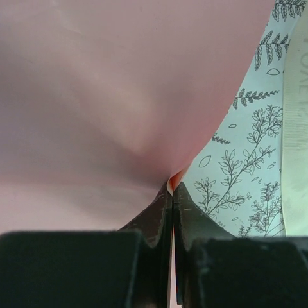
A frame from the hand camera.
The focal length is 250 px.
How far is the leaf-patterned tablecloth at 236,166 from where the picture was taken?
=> 0.172 m
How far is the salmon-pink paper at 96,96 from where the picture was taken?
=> 0.139 m
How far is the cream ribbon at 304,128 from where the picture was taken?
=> 0.163 m
